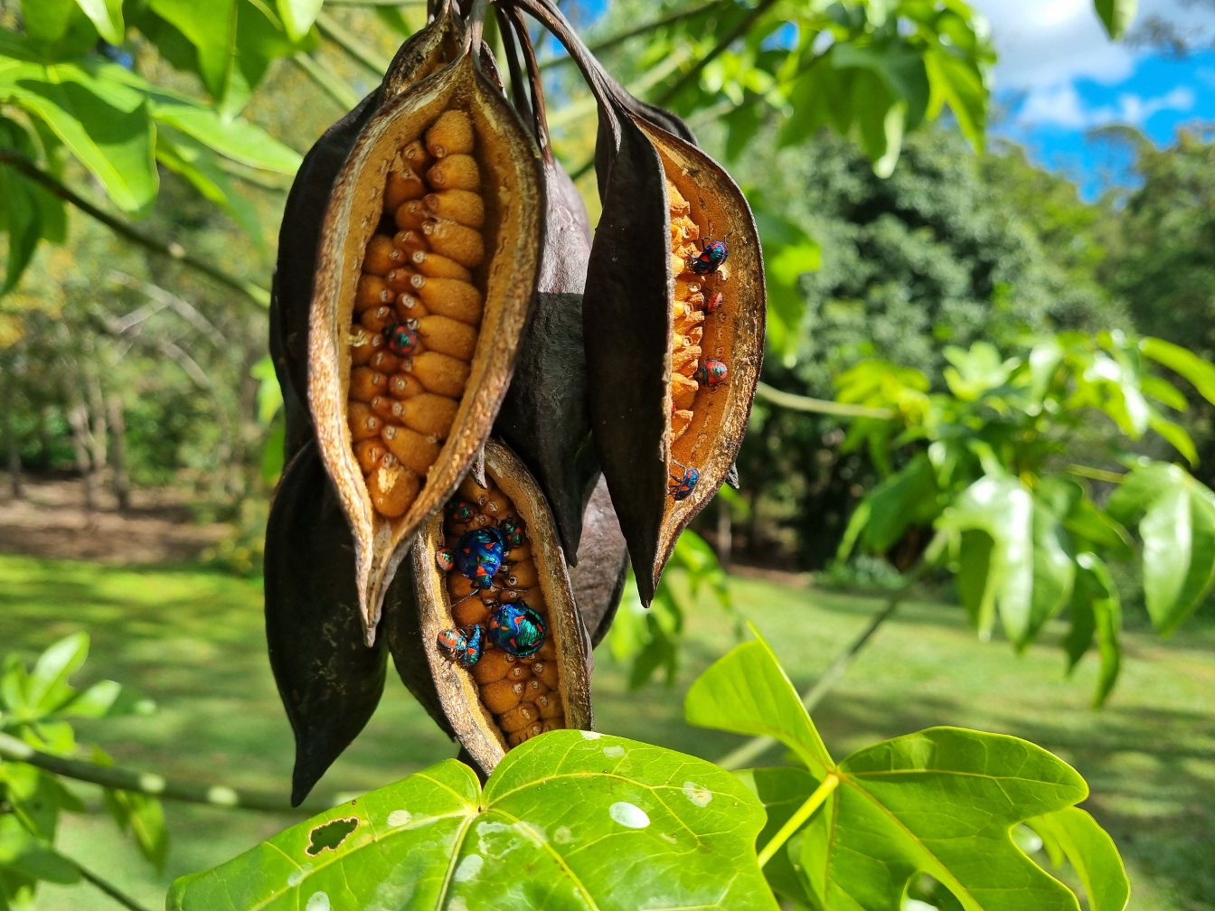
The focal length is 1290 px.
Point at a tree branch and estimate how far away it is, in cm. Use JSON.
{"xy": [820, 405], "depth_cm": 60.3}
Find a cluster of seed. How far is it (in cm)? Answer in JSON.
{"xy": [419, 314], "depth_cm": 24.6}
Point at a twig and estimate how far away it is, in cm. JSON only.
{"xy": [826, 675], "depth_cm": 49.5}
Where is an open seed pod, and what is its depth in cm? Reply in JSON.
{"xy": [420, 304], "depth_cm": 24.7}
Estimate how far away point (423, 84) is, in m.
0.239
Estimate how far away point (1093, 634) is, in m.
0.562
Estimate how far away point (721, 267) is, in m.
0.259
